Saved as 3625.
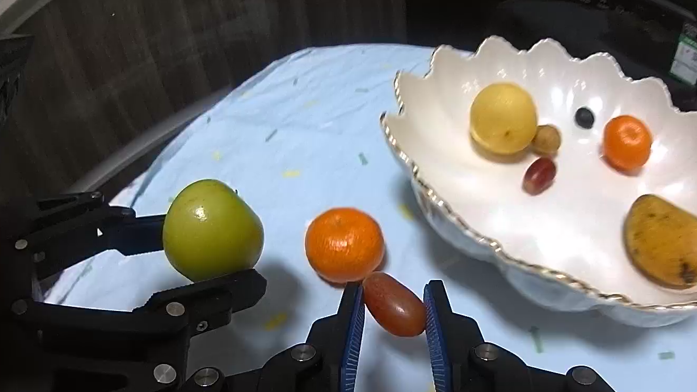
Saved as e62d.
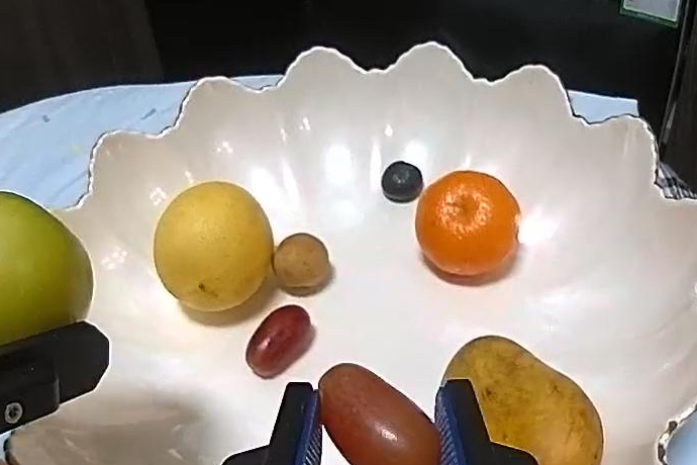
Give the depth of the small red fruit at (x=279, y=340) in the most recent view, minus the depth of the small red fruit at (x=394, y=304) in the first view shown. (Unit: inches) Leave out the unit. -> 5.4
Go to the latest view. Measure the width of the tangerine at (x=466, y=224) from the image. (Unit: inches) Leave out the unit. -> 1.8
